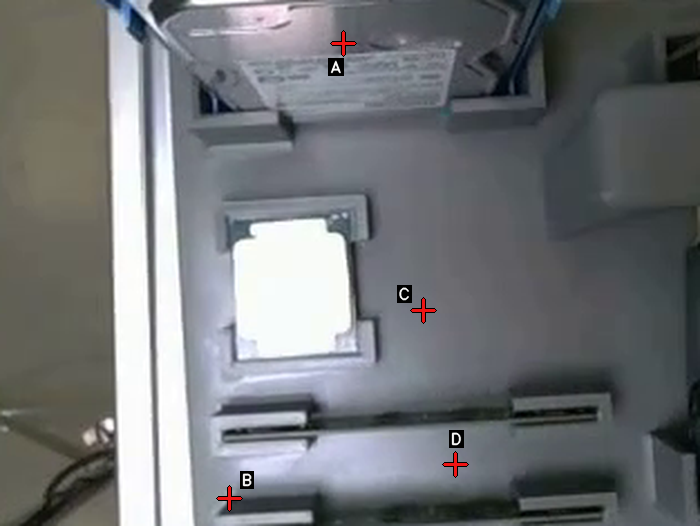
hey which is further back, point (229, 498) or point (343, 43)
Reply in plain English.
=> I think point (229, 498).
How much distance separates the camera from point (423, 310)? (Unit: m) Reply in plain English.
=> Roughly 0.336 m.
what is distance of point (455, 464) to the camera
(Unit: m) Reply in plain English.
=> It's roughly 0.333 m from the lens.
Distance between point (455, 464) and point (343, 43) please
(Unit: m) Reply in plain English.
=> That's roughly 0.173 m.
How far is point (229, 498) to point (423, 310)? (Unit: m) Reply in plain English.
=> ~0.103 m
